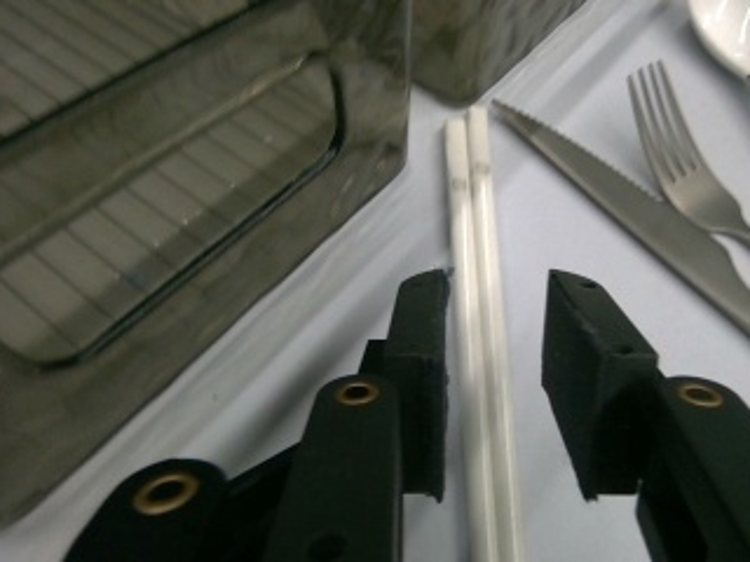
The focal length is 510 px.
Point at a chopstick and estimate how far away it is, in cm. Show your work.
Location: (479, 291)
Endpoints: (458, 336), (505, 332)
Size in the image = √((505 − 458)² + (336 − 332)²) = 47 px
True size ≈ 1.4 cm
Distance from the camera = focal length × true size / size in the image = 510 × 1.4 / 47 = 15.2 cm
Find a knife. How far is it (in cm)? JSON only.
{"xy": [680, 244], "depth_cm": 16.6}
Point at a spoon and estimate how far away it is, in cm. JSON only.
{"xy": [737, 24], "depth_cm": 21.8}
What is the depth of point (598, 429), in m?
0.077
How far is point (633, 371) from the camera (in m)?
0.074
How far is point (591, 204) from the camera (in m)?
0.176
